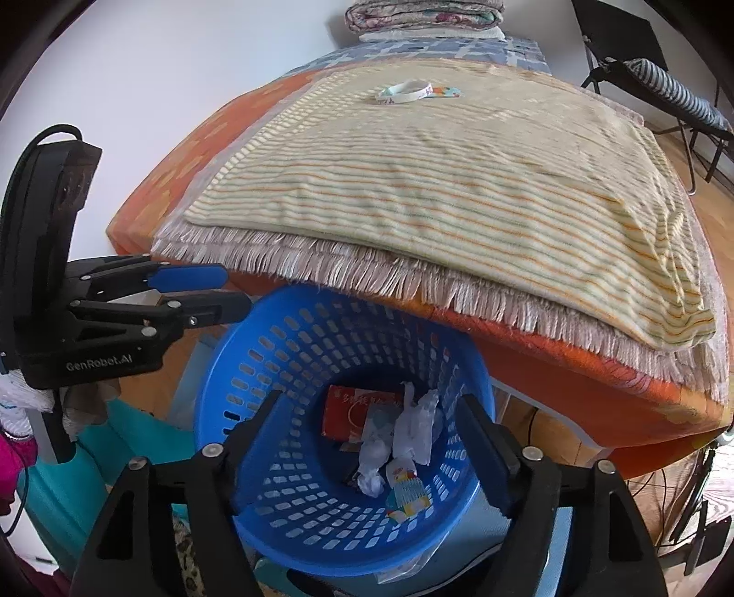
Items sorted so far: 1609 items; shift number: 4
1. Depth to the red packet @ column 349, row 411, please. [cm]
Around 39.2 cm.
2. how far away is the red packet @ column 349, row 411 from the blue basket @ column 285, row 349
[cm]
Just about 14.4 cm.
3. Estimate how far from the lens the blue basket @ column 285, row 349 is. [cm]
That's 31.1 cm.
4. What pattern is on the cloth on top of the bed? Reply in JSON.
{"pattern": "stripes"}
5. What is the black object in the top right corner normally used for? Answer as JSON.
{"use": "sitting"}
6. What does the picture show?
A blue plastic basket with a few small items in it sits beside a cloth-covered bed, with black gripper parts in the foreground and a folding chair in the background.
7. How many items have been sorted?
So far, 1609 items have been sorted.
